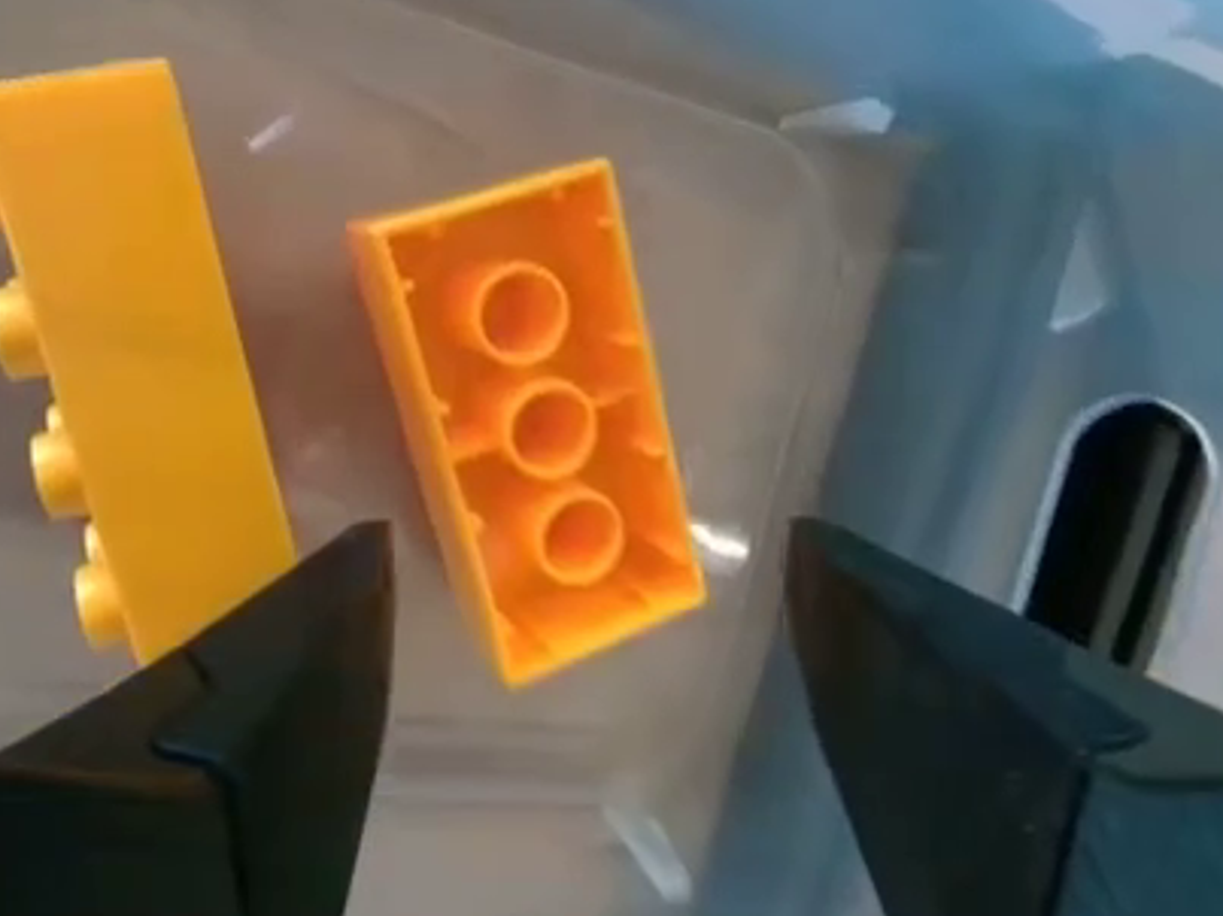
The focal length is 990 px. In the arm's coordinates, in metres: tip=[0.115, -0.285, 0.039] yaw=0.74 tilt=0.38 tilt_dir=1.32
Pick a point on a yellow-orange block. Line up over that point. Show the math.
Yellow-orange block: pixel (71, 174)
Going straight down, the gripper lands at: (538, 514)
Gap right in the picture ≈ -0.053 m
Gap up in the picture ≈ 0.041 m
Picture right, in the arm's axes = (cos(yaw), sin(yaw)) = (cos(0.74), sin(0.74)) = (0.738, 0.674)
Picture up, in the arm's axes = (-sin(yaw), cos(yaw)) = (-0.674, 0.738)
Move = gap right * picture right + gap up * picture up = -0.053 * (0.738, 0.674) + 0.041 * (-0.674, 0.738) = (-0.067, -0.005) m
Goal = tip + move = (0.115, -0.285) + (-0.067, -0.005) = (0.048, -0.290) m
Distance to move = sqrt((-0.067)^2 + (-0.005)^2) = 0.067 m
Lined up before moving (within 0.02 m)? 0.067 >= 0.02, so no
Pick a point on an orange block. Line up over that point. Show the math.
Orange block: pixel (496, 271)
Going straight down, the gripper lands at: (538, 514)
Gap right in the picture ≈ -0.006 m
Gap up in the picture ≈ 0.032 m
Picture right, in the arm's axes = (cos(yaw), sin(yaw)) = (cos(0.74), sin(0.74)) = (0.738, 0.674)
Picture up, in the arm's axes = (-sin(yaw), cos(yaw)) = (-0.674, 0.738)
Move = gap right * picture right + gap up * picture up = -0.006 * (0.738, 0.674) + 0.032 * (-0.674, 0.738) = (-0.026, 0.020) m
Goal = tip + move = (0.115, -0.285) + (-0.026, 0.020) = (0.089, -0.265) m
Distance to move = sqrt((-0.026)^2 + 0.020^2) = 0.033 m
Lined up before moving (within 0.02 m)? 0.033 >= 0.02, so no
